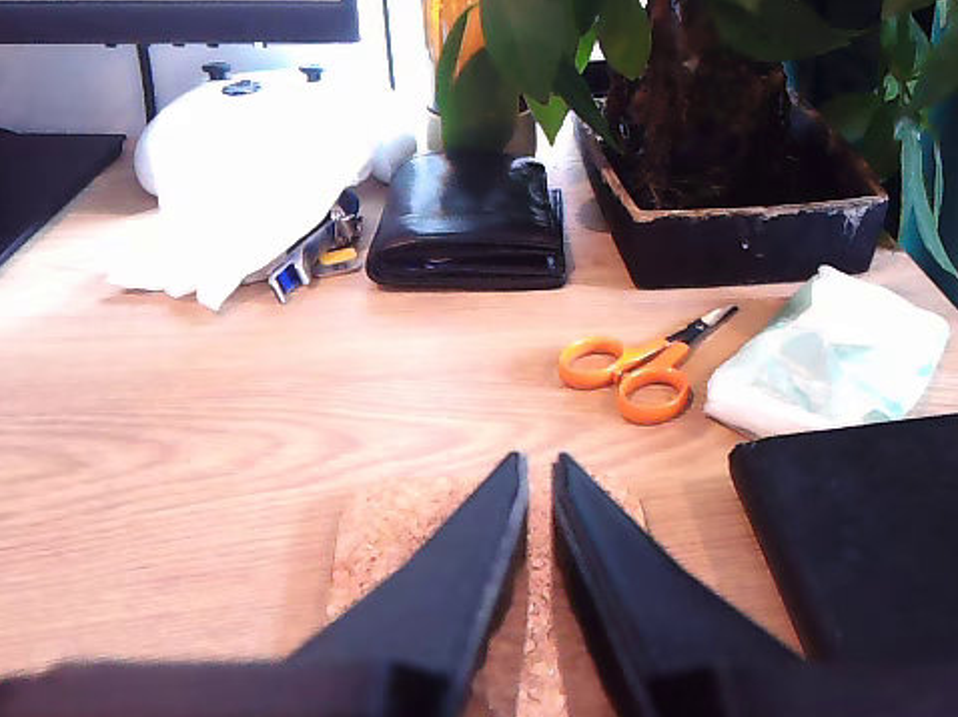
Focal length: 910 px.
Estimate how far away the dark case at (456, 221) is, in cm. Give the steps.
Actual size ≈ 8.8 cm
Edge pixels: (381, 221), (562, 221)
Size in the image = 562 - 381 = 181 px
Distance from the camera = focal length · actual size / size in the image = 910 · 8.8 / 181 = 44.2 cm
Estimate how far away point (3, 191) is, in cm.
50.8
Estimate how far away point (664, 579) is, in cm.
9.2
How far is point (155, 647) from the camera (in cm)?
26.4
